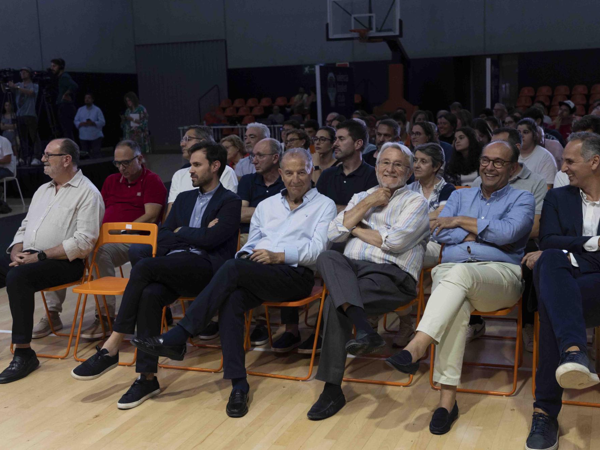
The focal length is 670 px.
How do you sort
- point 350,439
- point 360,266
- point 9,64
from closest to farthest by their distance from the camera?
point 350,439 → point 360,266 → point 9,64

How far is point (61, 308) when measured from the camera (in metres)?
4.51

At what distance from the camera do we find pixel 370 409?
3149mm

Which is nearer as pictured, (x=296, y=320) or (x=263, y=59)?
(x=296, y=320)

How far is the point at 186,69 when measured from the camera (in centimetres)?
1690

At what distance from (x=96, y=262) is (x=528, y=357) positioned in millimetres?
2621

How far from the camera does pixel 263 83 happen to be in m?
16.4

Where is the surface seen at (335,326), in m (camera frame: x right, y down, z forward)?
(0.16, 0.47, 3.10)

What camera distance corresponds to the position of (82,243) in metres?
3.96

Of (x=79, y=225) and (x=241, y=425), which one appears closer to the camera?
(x=241, y=425)

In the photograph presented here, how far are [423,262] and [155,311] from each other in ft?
4.87

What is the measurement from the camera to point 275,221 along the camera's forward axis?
12.1ft

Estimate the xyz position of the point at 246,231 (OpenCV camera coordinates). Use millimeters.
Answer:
(-364, 44, 4583)

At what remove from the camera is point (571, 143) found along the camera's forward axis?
126 inches

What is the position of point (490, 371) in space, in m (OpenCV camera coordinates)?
(1.00, 0.77, 3.54)

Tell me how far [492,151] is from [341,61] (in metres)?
12.8

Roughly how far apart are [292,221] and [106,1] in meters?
14.0

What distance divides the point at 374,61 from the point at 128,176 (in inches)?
461

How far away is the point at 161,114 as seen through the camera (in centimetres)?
1734

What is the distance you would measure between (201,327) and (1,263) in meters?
1.53

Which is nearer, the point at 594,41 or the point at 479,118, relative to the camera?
the point at 479,118

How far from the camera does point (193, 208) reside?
3.93 metres

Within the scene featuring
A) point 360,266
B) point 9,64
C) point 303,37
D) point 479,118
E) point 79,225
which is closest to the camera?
point 360,266
